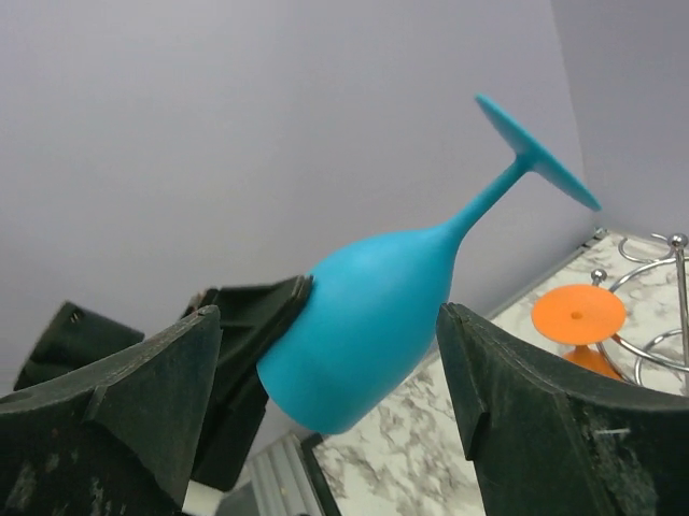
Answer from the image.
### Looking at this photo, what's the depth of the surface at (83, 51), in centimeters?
46.5 centimeters

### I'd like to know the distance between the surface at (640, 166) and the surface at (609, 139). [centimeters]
6.9 centimeters

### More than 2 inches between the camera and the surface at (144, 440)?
yes

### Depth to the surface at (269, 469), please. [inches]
28.1 inches

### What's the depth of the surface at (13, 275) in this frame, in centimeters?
51.1 centimeters

